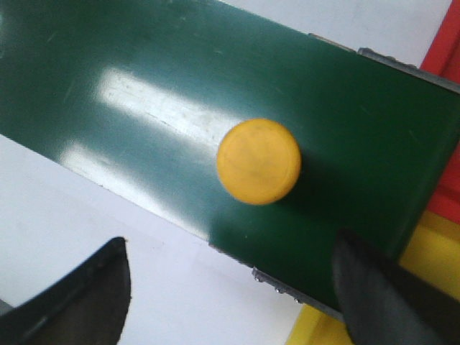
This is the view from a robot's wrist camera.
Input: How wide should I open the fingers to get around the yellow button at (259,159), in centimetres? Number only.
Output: 3.5
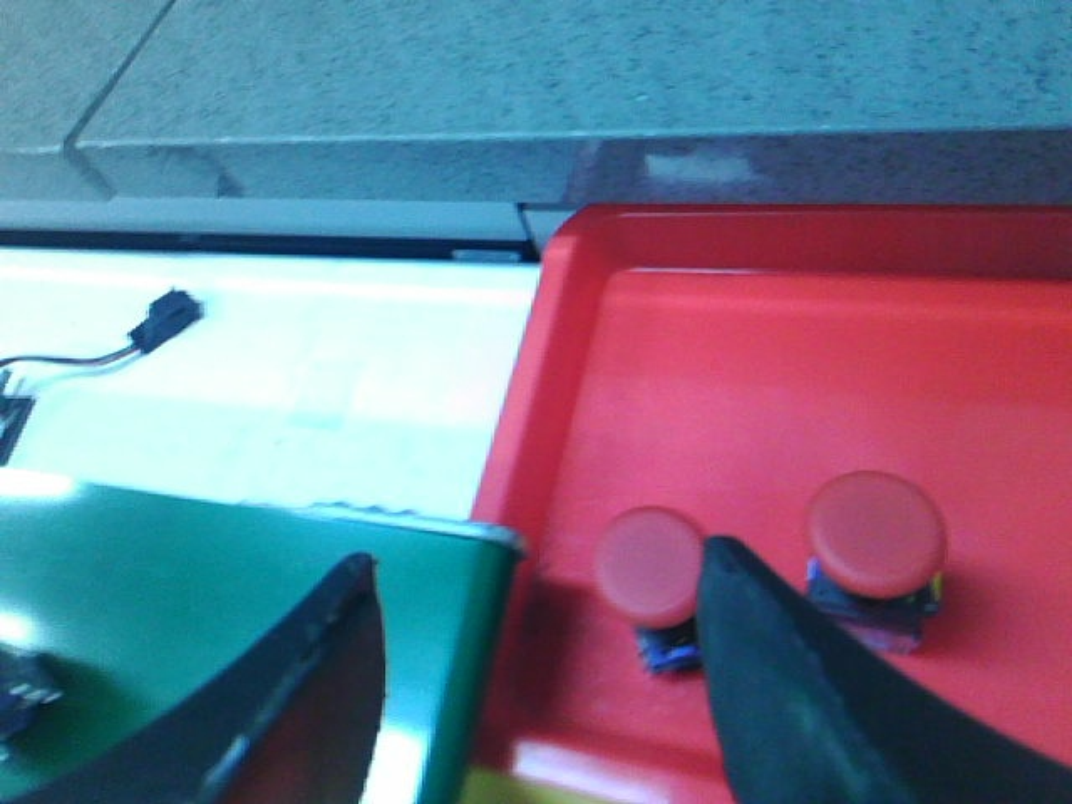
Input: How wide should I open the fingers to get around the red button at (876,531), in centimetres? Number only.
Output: 3.6
